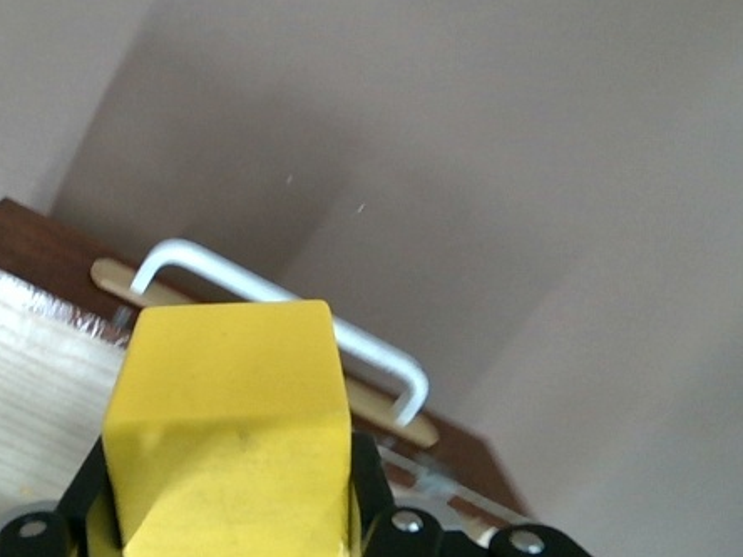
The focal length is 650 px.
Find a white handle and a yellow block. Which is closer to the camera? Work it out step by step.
White handle: at (186, 255), depth ≈ 31.4 cm
Yellow block: at (228, 410), depth ≈ 12.5 cm
Depths: 12.5 < 31.4
Closer to the camera: yellow block
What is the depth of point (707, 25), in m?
0.419
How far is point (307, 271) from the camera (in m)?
0.477
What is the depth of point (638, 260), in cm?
48.0
